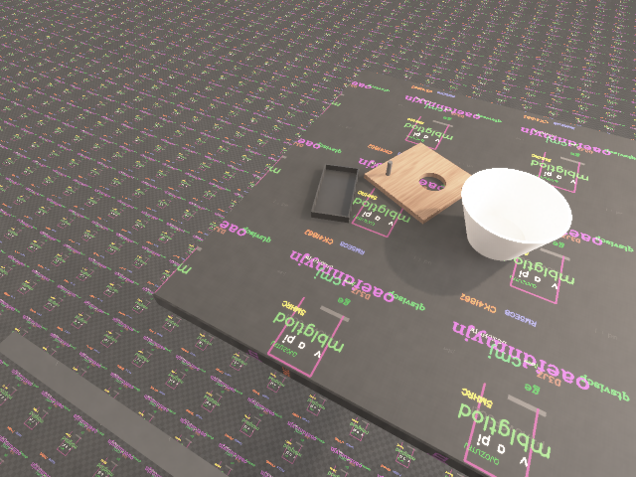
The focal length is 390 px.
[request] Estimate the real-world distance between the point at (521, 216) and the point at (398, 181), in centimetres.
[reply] About 19.3 centimeters
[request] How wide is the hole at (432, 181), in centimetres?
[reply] About 4.5 centimeters
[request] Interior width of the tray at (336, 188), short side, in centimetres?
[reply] About 5.5 centimeters
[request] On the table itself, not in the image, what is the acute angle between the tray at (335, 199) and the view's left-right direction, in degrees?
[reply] About 79°
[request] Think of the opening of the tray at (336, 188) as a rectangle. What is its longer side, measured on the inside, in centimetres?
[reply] About 11.2 centimeters
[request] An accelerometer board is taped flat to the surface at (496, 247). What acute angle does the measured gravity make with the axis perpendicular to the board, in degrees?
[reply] About 69°
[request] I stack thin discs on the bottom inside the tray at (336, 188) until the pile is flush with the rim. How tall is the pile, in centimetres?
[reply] About 1.0 centimeters
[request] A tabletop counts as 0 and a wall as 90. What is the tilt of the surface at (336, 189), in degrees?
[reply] About 0°
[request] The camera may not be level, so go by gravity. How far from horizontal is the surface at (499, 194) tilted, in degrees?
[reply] About 69°
